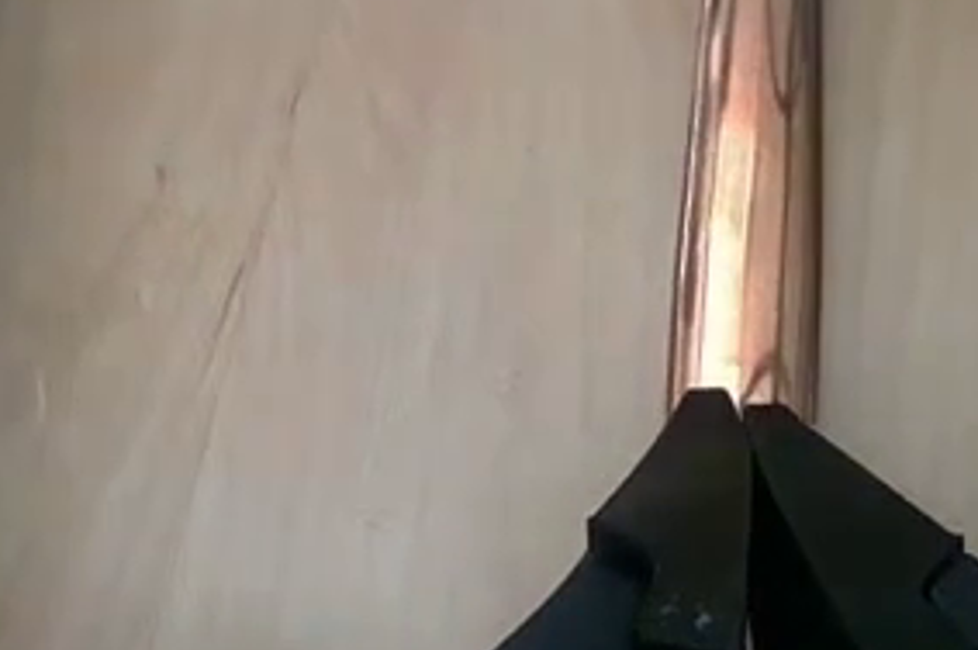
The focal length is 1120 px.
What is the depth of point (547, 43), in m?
0.124
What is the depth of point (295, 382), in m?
0.114
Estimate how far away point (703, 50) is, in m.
0.123
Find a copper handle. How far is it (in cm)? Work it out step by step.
Location: (744, 288)
Edge pixels: (702, 27), (816, 31)
Size in the image = sqrt((816 - 702)^2 + (31 - 27)^2) = 114 px
Real size ≈ 1.2 cm
Distance from the camera = focal length * real size / size in the image = 1120 * 1.2 / 114 = 11.8 cm
